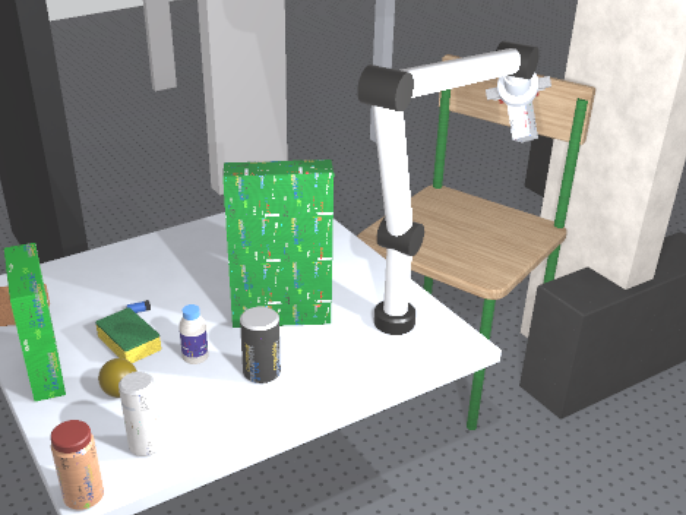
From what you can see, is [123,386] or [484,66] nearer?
[123,386]

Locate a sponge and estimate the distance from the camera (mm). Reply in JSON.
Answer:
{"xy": [127, 335], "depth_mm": 1502}

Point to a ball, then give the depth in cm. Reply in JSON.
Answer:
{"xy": [114, 375], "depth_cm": 137.6}

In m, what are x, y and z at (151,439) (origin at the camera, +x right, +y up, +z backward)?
(-0.295, -0.280, -1.284)

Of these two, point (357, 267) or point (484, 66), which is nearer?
point (484, 66)

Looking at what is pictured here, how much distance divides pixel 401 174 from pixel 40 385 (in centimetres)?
69.2

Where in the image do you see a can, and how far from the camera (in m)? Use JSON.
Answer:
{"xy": [141, 413], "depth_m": 1.249}

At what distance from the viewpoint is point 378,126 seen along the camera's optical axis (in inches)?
52.25

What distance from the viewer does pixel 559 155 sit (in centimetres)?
236.8

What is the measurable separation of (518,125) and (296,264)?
0.604 m

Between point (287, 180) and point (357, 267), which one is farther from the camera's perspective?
point (357, 267)

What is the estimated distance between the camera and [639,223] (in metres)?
2.197

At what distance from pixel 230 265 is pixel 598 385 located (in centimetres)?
131.2

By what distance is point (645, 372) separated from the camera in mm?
2512

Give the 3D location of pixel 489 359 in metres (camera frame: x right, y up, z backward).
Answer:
(0.262, -0.183, -1.550)

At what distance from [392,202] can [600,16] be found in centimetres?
100.9

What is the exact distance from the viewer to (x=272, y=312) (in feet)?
4.686

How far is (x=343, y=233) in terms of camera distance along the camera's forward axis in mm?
1898

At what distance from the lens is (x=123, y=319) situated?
1543 mm

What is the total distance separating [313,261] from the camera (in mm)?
1530
